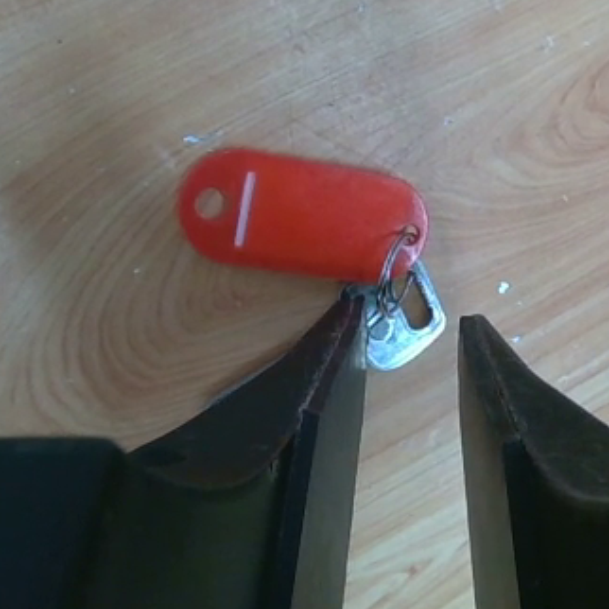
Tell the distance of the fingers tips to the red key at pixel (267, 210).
Measured at the fingertips, my distance to the red key at pixel (267, 210) is 1.4 in.
